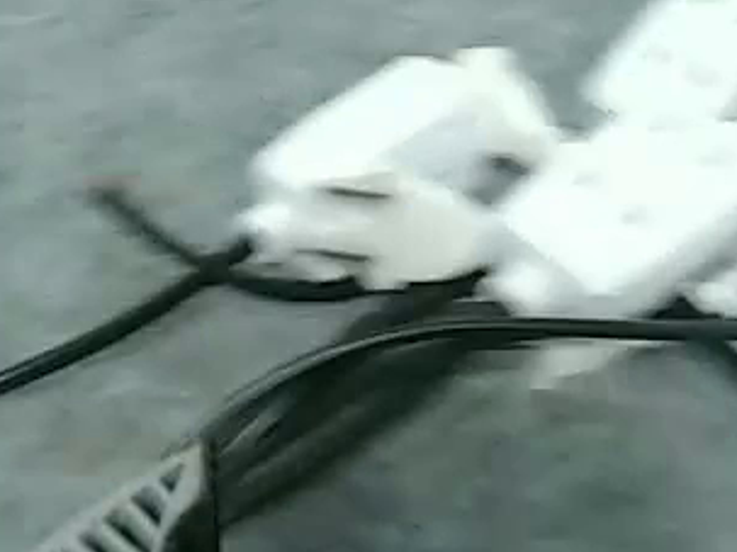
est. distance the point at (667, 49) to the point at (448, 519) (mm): 100
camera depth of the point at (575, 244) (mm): 185
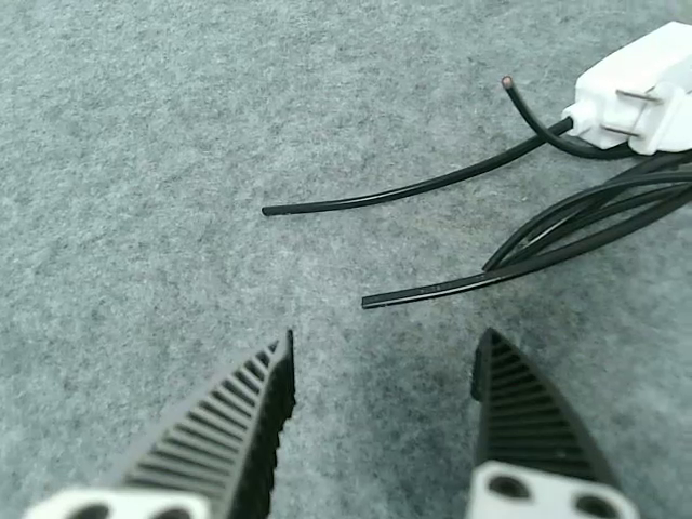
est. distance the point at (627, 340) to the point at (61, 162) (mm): 235
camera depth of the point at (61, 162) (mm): 221
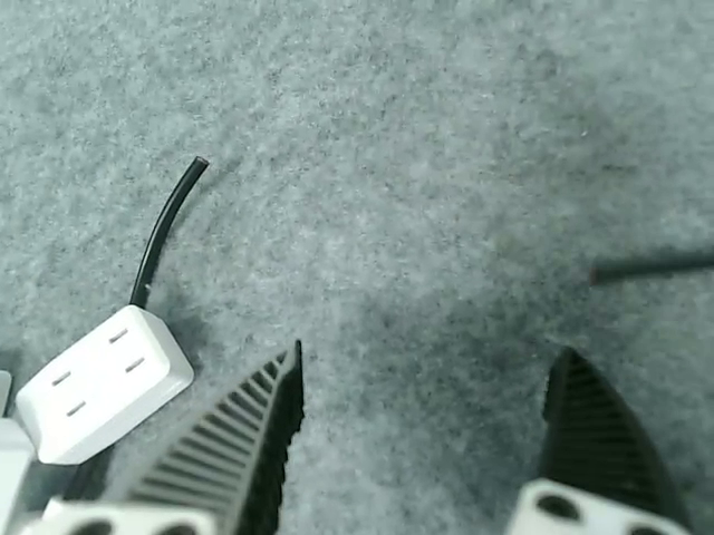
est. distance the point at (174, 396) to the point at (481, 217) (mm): 108
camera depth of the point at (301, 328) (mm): 153
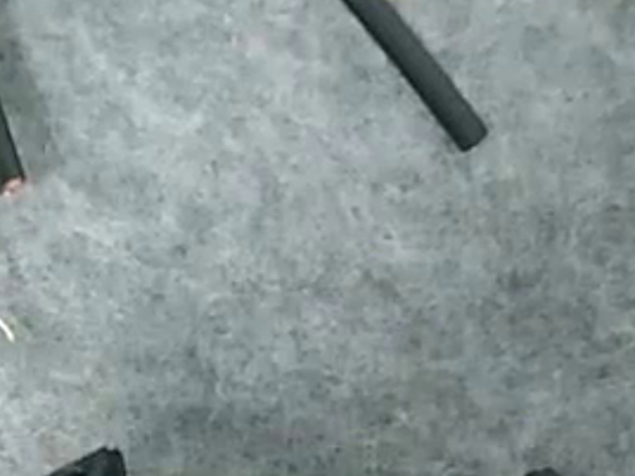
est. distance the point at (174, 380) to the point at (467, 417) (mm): 38
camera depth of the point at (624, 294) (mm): 145
